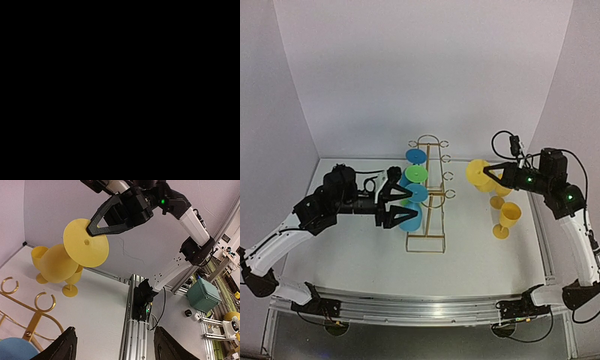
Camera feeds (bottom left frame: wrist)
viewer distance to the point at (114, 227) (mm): 195
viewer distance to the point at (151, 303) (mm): 630
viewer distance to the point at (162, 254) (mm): 659
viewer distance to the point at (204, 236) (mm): 337
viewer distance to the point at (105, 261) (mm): 729
